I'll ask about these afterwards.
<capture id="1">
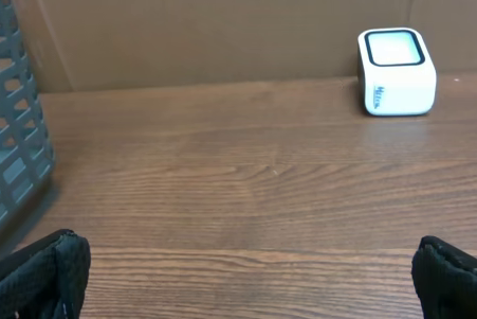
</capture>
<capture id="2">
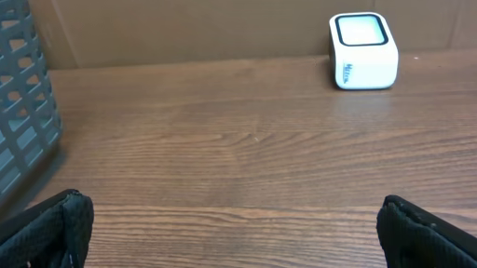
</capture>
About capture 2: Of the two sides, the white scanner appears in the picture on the right.
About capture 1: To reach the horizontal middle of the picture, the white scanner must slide left.
